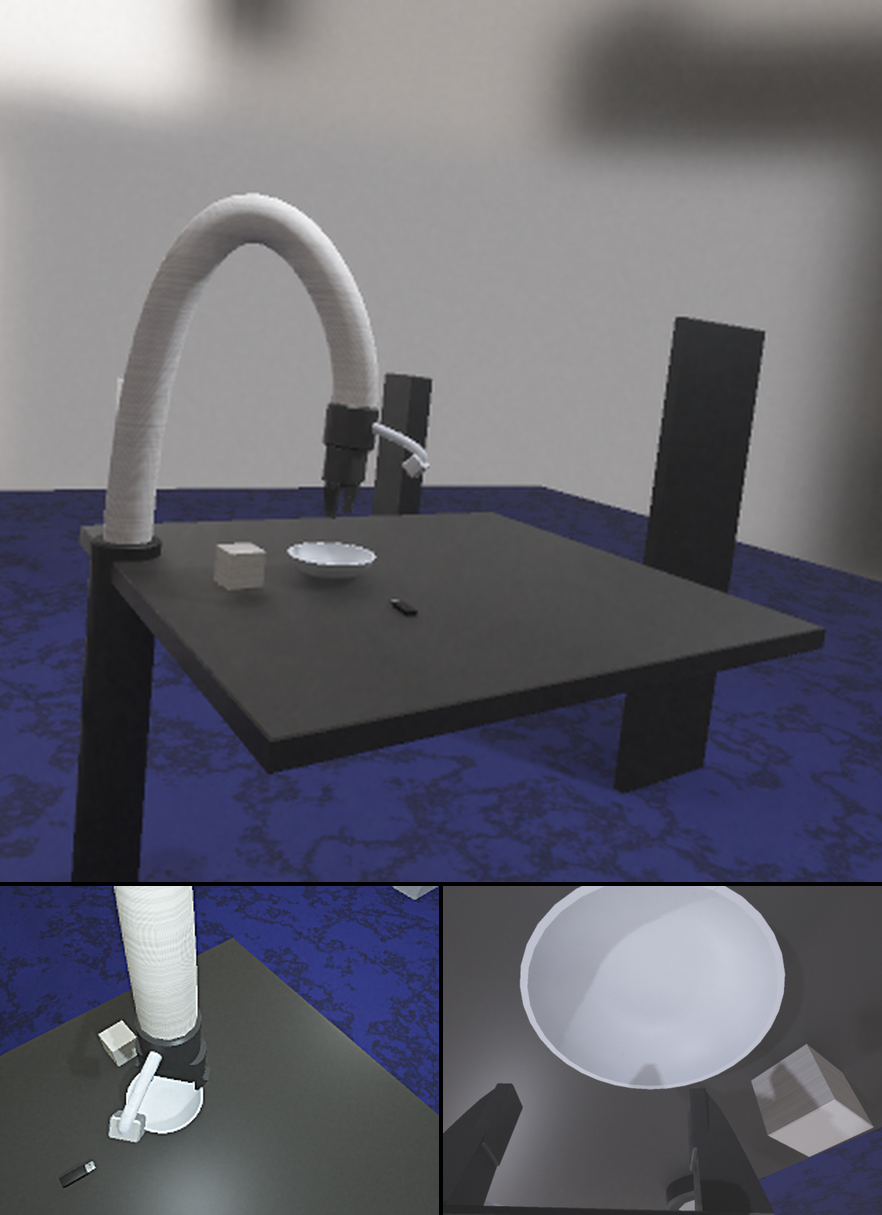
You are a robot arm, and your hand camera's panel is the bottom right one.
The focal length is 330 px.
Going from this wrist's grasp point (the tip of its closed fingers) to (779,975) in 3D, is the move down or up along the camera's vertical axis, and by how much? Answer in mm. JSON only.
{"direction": "up", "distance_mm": 49}

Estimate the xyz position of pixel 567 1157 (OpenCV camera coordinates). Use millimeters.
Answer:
(-87, 98, 306)

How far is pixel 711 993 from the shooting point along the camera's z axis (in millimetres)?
180

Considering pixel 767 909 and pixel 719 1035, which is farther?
pixel 719 1035

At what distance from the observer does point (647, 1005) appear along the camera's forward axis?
0.18m

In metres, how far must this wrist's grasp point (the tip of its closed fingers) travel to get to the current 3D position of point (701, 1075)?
0.08

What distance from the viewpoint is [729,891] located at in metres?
0.12

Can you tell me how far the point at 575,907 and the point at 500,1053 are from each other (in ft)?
0.40

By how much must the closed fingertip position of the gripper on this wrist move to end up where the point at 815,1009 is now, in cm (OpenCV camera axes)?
(11.2, -4.1, 7.7)

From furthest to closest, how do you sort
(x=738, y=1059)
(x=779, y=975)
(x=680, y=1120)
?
(x=680, y=1120) → (x=738, y=1059) → (x=779, y=975)

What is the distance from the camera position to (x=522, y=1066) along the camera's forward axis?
220mm

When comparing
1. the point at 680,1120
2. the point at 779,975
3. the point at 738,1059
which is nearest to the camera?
the point at 779,975

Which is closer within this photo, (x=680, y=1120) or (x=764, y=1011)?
(x=764, y=1011)

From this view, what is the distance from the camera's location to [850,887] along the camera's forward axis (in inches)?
5.87

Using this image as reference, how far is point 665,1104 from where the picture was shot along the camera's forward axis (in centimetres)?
25.6

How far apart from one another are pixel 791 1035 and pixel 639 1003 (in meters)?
0.10

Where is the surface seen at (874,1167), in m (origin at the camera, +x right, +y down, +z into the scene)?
(1.325, 0.730, 2.081)

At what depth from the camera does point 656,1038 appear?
0.20m

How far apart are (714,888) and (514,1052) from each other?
15.7 centimetres

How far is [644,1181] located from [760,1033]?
0.24 m

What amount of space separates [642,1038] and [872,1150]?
220.1cm

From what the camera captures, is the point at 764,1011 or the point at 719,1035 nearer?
the point at 764,1011

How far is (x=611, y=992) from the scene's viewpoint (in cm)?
17.8

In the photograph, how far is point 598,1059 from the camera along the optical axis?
18.8cm

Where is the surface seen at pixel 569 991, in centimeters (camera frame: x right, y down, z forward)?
(-4.7, -3.0, 16.8)

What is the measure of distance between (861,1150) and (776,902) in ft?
7.16
